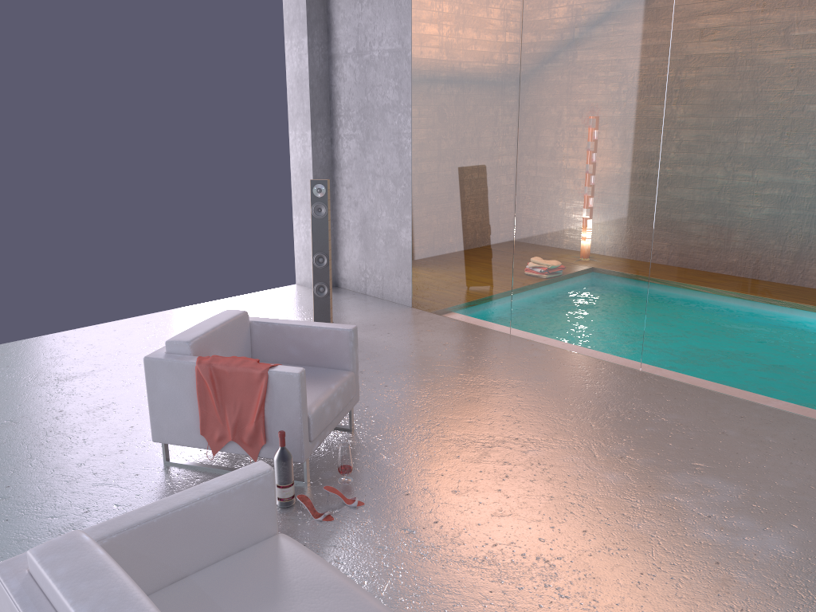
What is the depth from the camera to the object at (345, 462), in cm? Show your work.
Edges: (345, 441), (345, 483)
Physical size across the line of sight ≈ 24.7 cm
Size in the image = 483 - 441 = 42 px
Focal length ≈ 710 px
Distance = focal length · physical size / size in the image = 710 · 24.7 / 42 = 417.5 cm
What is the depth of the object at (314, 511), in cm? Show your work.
Edges: (296, 495), (332, 520)
Physical size across the line of sight ≈ 23.7 cm
Size in the image = √((332 - 296)² + (520 - 495)²) = 44 px
Distance = focal length · physical size / size in the image = 710 · 23.7 / 44 = 382.4 cm
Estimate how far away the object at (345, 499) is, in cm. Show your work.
Edges: (324, 486), (363, 505)
Physical size across the line of sight ≈ 24.2 cm
Size in the image = √((363 - 324)² + (505 - 486)²) = 43 px
Distance = focal length · physical size / size in the image = 710 · 24.2 / 43 = 399.6 cm
